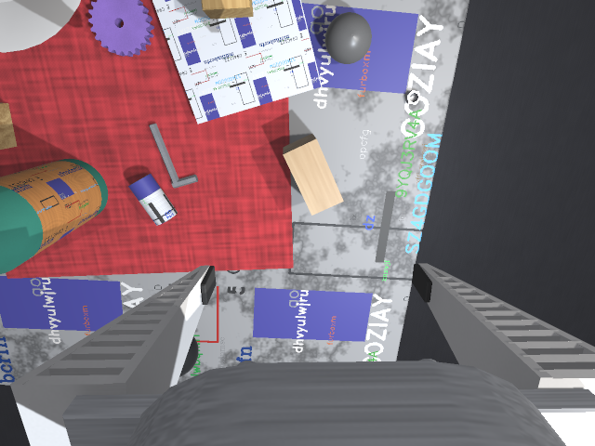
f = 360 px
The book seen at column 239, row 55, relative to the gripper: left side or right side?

Left.

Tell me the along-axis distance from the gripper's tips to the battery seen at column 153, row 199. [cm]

22.4 cm.

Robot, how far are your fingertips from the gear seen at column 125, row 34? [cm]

31.2 cm.

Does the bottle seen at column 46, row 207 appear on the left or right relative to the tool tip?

Left.

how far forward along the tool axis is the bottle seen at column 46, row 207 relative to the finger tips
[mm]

146 mm.

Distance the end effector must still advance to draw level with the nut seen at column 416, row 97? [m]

0.255 m.

